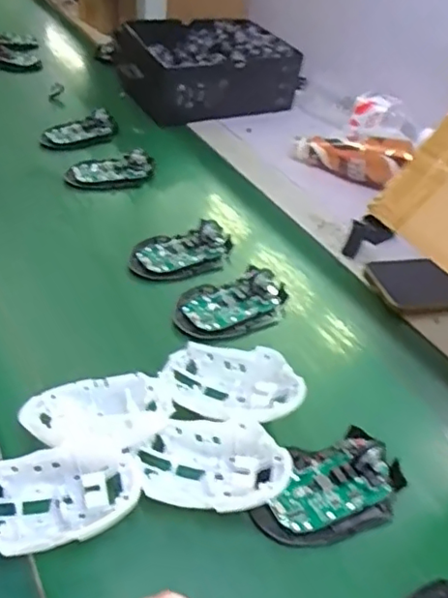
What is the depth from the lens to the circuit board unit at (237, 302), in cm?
57.3
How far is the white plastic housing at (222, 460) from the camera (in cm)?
41.9
